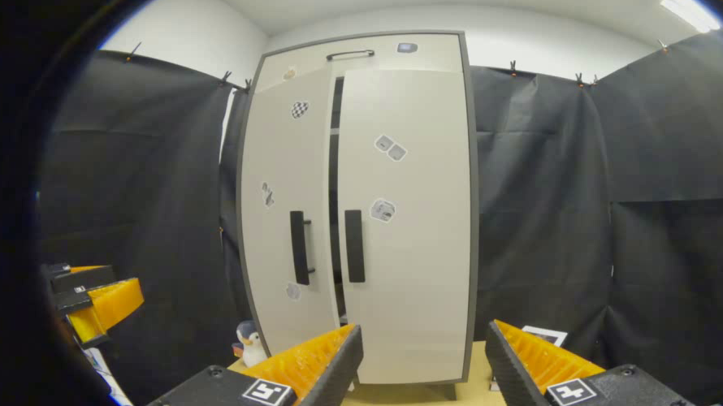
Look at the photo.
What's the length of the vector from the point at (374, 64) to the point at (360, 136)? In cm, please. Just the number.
21.8

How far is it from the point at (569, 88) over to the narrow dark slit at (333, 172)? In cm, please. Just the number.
127.8

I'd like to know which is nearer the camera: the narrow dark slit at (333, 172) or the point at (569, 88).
narrow dark slit at (333, 172)

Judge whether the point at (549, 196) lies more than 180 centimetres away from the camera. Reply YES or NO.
NO

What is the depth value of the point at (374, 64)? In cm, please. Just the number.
52.1

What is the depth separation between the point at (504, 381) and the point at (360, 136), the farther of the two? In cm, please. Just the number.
41.1

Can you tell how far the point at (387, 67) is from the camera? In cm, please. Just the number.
51.5

